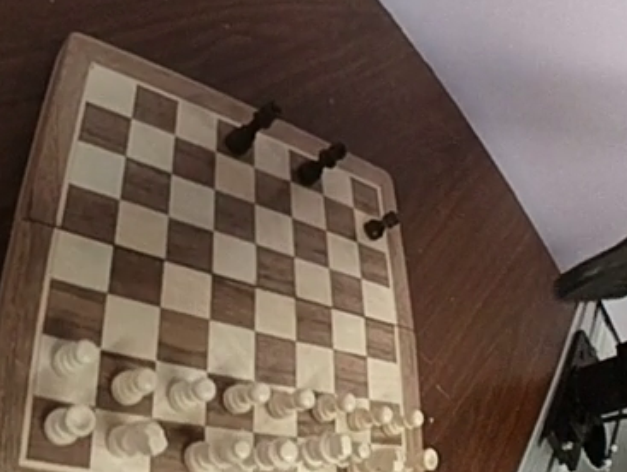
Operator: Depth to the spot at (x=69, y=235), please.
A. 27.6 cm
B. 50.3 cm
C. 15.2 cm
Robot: A. 27.6 cm
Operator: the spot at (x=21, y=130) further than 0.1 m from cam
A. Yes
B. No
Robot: A. Yes
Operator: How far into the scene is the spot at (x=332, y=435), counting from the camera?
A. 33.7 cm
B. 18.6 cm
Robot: A. 33.7 cm
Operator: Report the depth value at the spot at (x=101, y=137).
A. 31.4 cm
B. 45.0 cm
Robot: A. 31.4 cm
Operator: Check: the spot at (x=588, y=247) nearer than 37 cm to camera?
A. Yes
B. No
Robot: B. No
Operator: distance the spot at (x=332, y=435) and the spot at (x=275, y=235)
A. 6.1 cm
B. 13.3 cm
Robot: B. 13.3 cm
